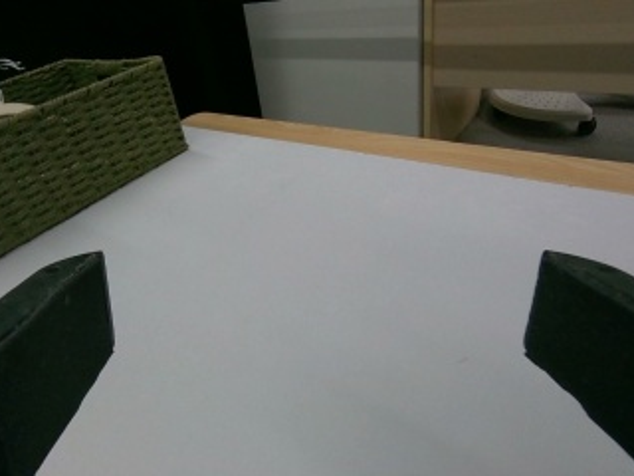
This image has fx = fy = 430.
The range from the camera to the spot at (282, 110) is 5.9ft.
The spot at (270, 50) lies at roughly 5.5ft from the camera.
Seen from the camera, the spot at (478, 334) lies at a depth of 0.9ft.
